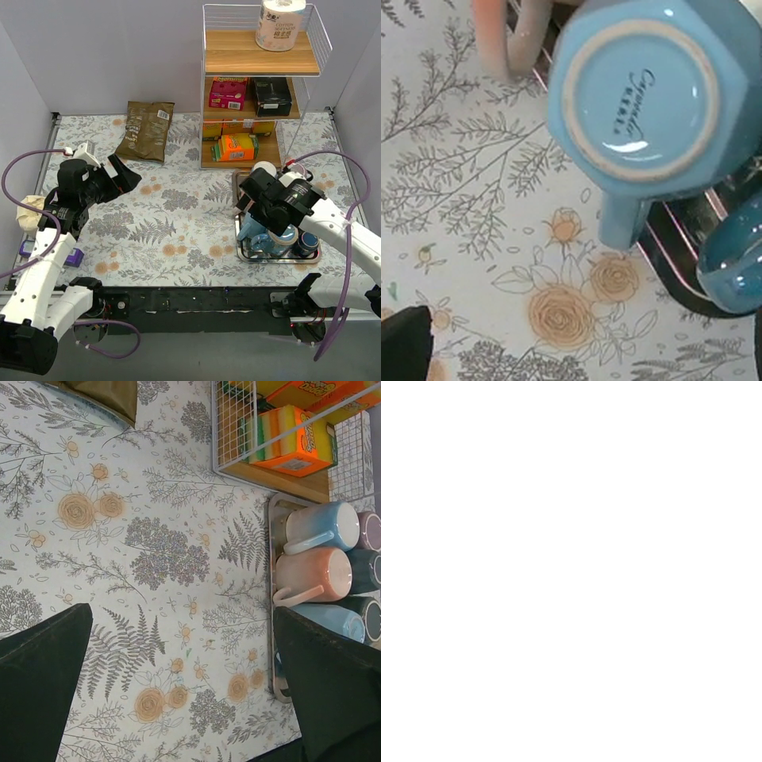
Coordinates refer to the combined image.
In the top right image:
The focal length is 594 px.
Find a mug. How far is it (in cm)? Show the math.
Position in the image: (657, 90)
Opposite edges: (566, 153), (753, 18)
Size in pixels = √((753 − 566)² + (153 − 18)²) = 231 px
Actual size ≈ 7.1 cm
Depth = focal length × actual size / size in pixels = 594 × 7.1 / 231 = 18.3 cm
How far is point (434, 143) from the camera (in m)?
0.321
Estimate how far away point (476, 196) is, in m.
0.326
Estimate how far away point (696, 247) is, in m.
0.302
